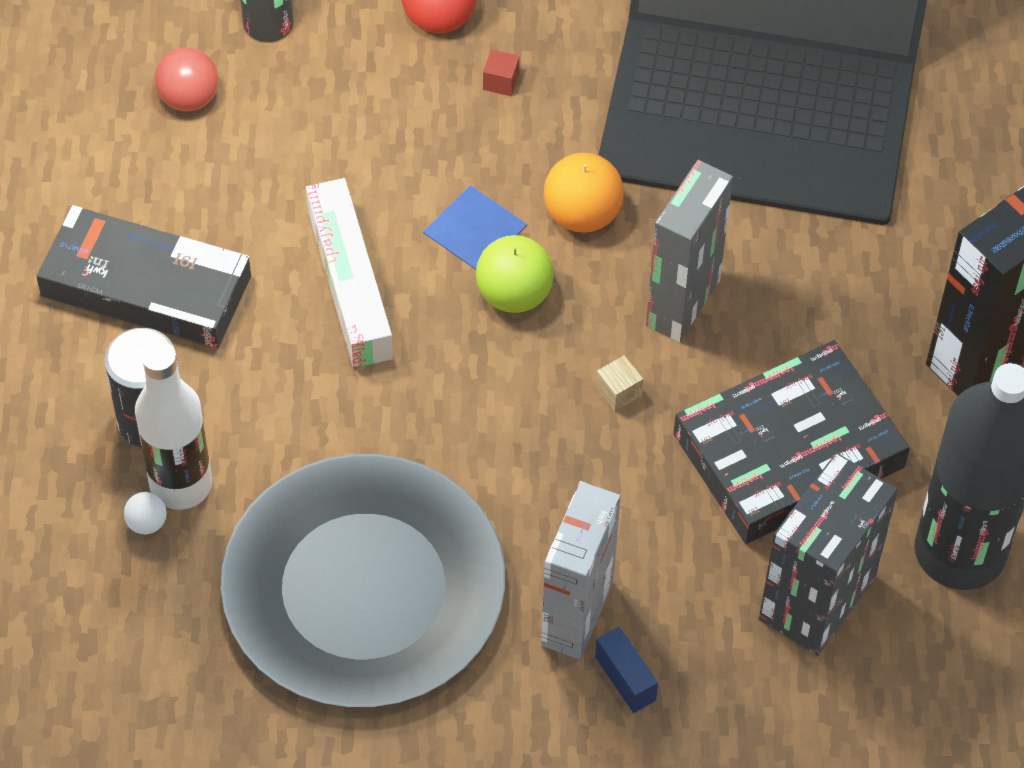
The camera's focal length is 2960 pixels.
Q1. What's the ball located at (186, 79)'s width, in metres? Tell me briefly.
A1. A grasp on the ball located at (186, 79) requires a jaw opening of about 0.06 meters.

